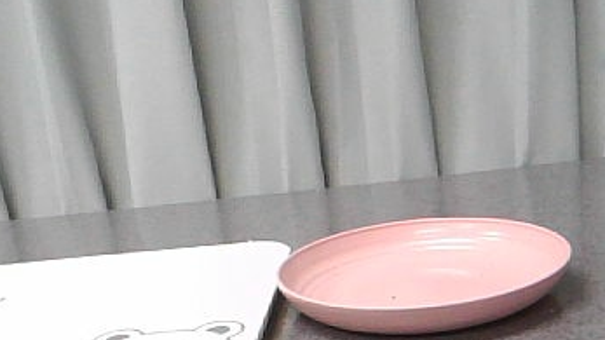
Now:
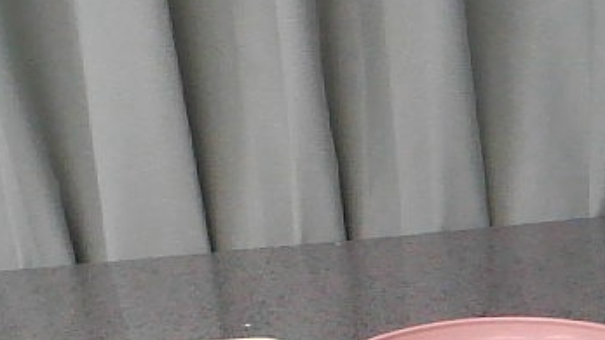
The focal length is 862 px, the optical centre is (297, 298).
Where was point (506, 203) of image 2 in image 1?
[450, 157]
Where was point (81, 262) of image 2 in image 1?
[112, 209]
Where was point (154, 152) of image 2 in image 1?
[171, 119]
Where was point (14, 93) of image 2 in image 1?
[60, 73]
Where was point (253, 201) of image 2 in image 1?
[251, 159]
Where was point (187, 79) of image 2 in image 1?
[197, 61]
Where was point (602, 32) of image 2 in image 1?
[521, 21]
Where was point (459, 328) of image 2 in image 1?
[401, 227]
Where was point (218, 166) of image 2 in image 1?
[223, 131]
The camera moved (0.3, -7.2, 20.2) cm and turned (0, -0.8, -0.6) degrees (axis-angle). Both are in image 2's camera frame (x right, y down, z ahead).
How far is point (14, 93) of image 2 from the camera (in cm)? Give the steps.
Same point in image 1: (60, 73)
Lens distortion: small
Corrected for the turn = (60, 73) rotated by (0, 0.8, 0.6) degrees = (75, 71)
Shift in x = 75 - 14 = 61 px
Pixels from centre = 75 - 297 = -222 px
Depth = (focal length * move right - pixels from centre * move ahead) / shift = (862 * 0.3 - (-222) * 20.2) / 61 = (258.6 - (-4484.4)) / 61 = 4743 / 61 = 77.8 cm
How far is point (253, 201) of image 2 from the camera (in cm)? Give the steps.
Same point in image 1: (251, 159)
Lens distortion: small
Corrected for the turn = (251, 159) rotated by (0, 0.8, 0.6) degrees = (265, 159)
Shift in y = 159 - 201 = -42 px
Pixels from centre = 159 - 298 = -139 px
Depth = (focal length * move down - pixels from centre * move ahead) / shift = (862 * (-7.2) - (-139) * 20.2) / (-42) = (-6206.4 - (-2807.8)) / (-42) = -3398.6 / (-42) = 80.9 cm
